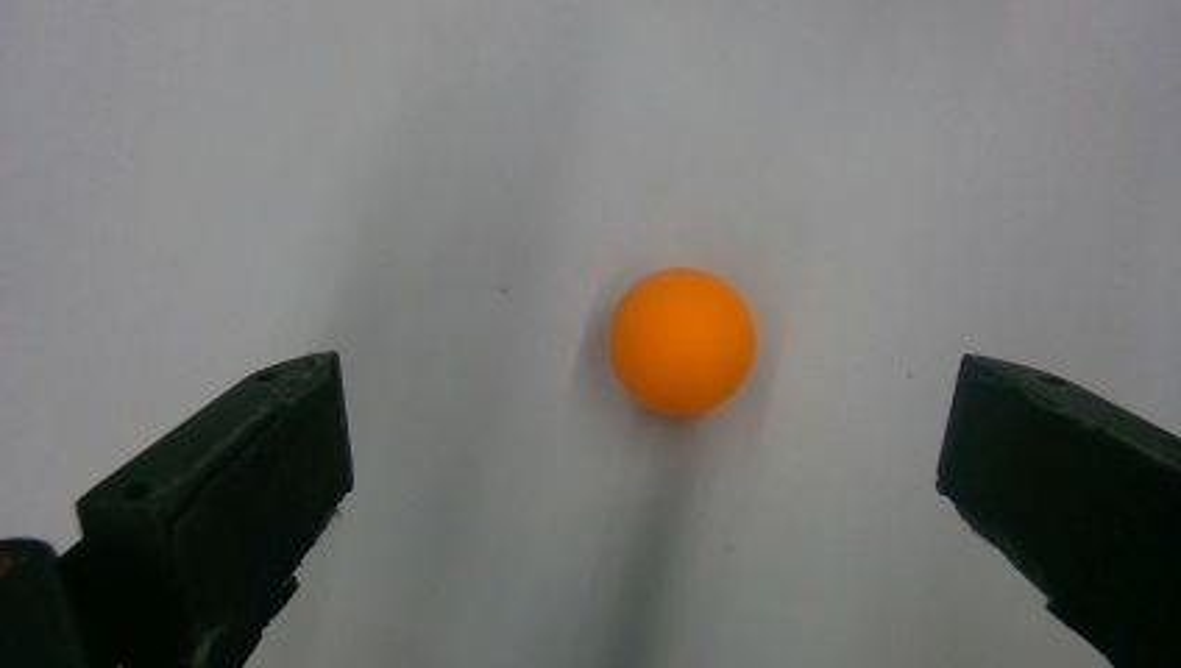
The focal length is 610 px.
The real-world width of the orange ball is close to 3.8 centimeters.
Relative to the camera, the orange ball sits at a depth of 15.4 centimeters.
